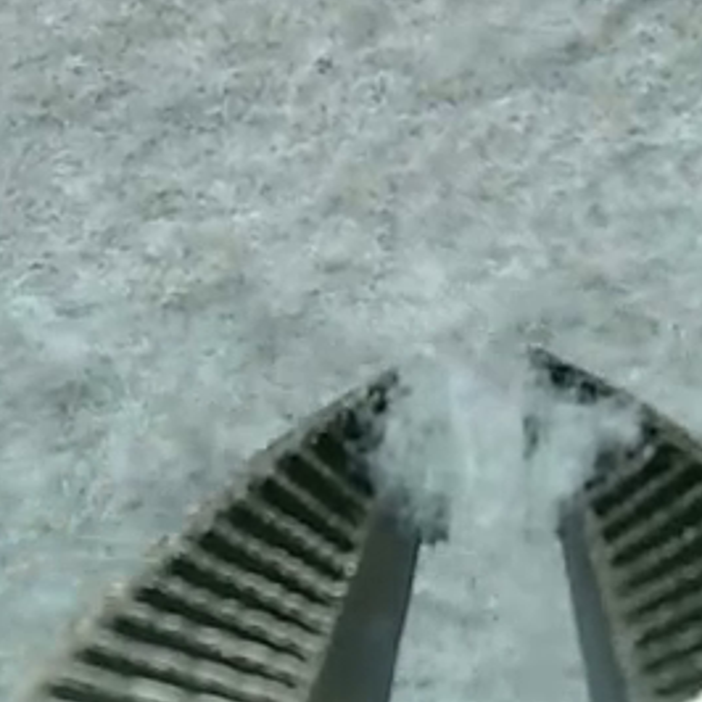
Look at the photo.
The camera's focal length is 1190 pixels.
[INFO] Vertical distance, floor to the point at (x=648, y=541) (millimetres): 69
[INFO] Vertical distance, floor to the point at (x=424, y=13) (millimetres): 0
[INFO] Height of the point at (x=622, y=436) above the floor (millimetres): 62
